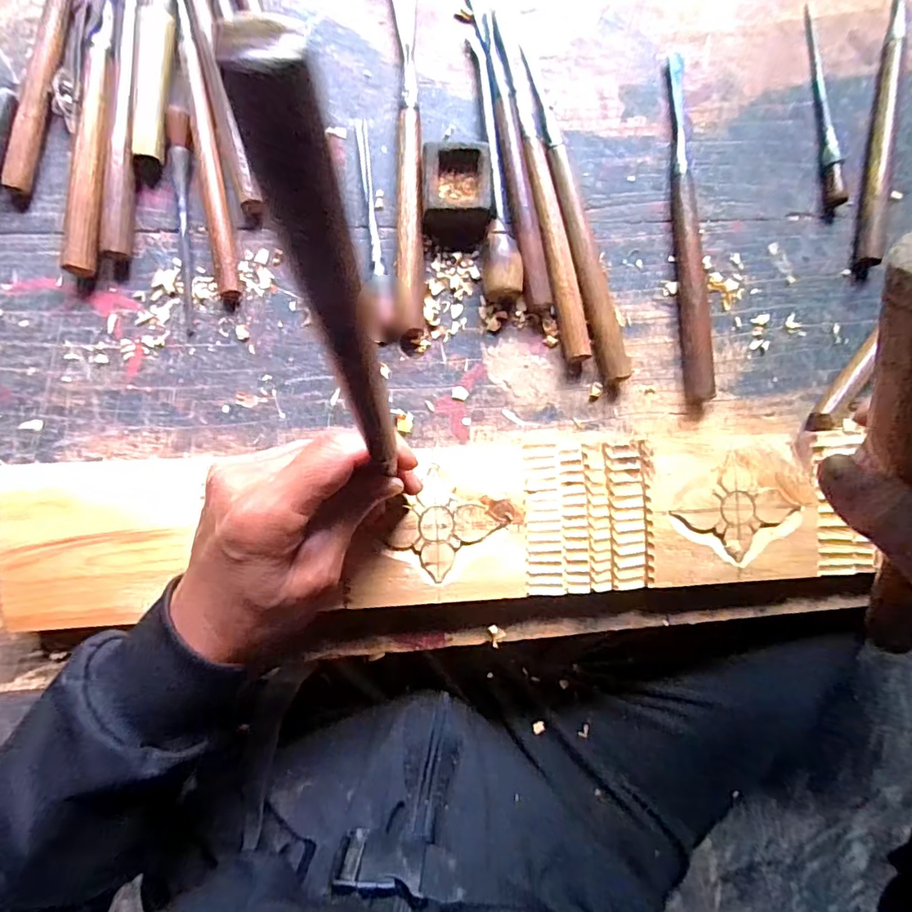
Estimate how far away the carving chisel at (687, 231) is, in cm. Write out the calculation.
Opposite edges: (676, 55), (701, 407)
Physical size ≈ 25.3 cm
Size in the image = √((701 - 676)² + (407 - 55)²) = 353 px
Focal length ≈ 520 px
Distance from the camera = focal length · physical size / size in the image = 520 · 25.3 / 353 = 37.3 cm
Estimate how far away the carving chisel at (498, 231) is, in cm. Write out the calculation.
Opposite edges: (479, 39), (495, 304)
Physical size ≈ 18.3 cm
Size in the image = √((495 - 479)² + (304 - 39)²) = 265 px
Distance from the camera = focal length · physical size / size in the image = 520 · 18.3 / 265 = 35.9 cm
